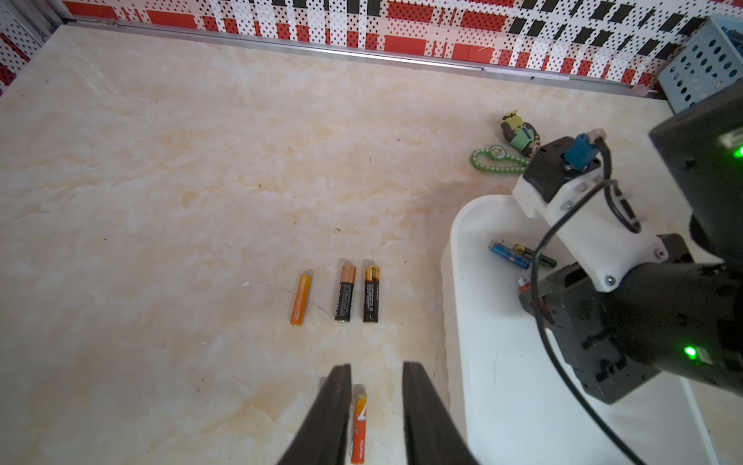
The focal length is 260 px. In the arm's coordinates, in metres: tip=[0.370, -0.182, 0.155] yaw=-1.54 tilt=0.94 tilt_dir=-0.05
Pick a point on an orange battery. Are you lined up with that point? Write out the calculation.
Orange battery: pixel (358, 423)
Going straight down, the gripper lands at: (356, 373)
Offset right in the picture ≈ 0.002 m
Offset up in the picture ≈ -0.033 m
Picture right, in the arm's axes = (cos(yaw), sin(yaw)) = (cos(-1.54), sin(-1.54)) = (0.031, -1.000)
Picture up, in the arm's axes = (-sin(yaw), cos(yaw)) = (1.000, 0.031)
Move = offset right · picture right + offset up · picture up = 0.002 · (0.031, -1.000) + (-0.033) · (1.000, 0.031) = (-0.033, -0.003) m
Target = tip + move = (0.370, -0.182) + (-0.033, -0.003) = (0.337, -0.185) m
Distance to move = √((-0.033)² + (-0.003)²) = 0.033 m
Lined up (within 0.02 m)? 0.033 ≥ 0.02, so no
